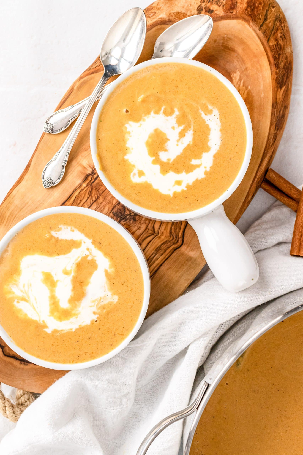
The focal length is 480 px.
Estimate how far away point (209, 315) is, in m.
0.366
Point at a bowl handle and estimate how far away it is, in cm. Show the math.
Position in the image: (226, 250)
Opposite edges: (205, 215), (247, 287)
Span in the image = sqrt((247 - 205)^2 + (287 - 215)^2) = 83 px
True span: about 6.2 cm
Distance = focal length * true span / span in the image = 480 * 6.2 / 83 = 35.9 cm
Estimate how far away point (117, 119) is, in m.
0.355
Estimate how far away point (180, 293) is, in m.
0.385
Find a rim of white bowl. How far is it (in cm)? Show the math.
Position in the image: (185, 214)
Opposite edges: (151, 59), (192, 218)
Span in the image = sqrt((192 - 151)^2 + (218 - 59)^2) = 164 px
True span: about 12.0 cm
Distance = focal length * true span / span in the image = 480 * 12.0 / 164 = 35.1 cm
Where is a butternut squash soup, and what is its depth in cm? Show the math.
Position in the image: (171, 138)
Opposite edges: (115, 188), (226, 87)
Span in the image = sqrt((226 - 115)^2 + (188 - 87)^2) = 150 px
True span: about 11.1 cm
Distance = focal length * true span / span in the image = 480 * 11.1 / 150 = 35.5 cm
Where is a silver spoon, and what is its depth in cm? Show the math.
Position in the image: (114, 65)
Opposite edges: (44, 186), (141, 10)
Span in the image = sqrt((141 - 44)^2 + (186 - 10)^2) = 201 px
True span: about 15.6 cm
Distance = focal length * true span / span in the image = 480 * 15.6 / 201 = 37.3 cm
